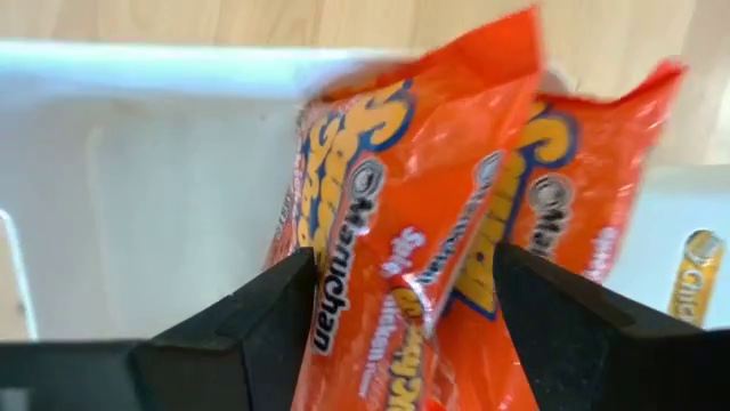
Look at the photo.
Q1. What's the depth of point (318, 143) in this frame (cm)? Leave out the unit.
A1. 11.3

Q2. Seen from the camera, which is farther off, point (26, 321) or point (485, 233)?
A2. point (26, 321)

Q3. For this image, is point (460, 69) less than 18 centimetres away from the camera?
A3. yes

Q4. how far away is point (492, 158) from the camera in this shot
I need it in cm. Leave out the unit.
A4. 8.5

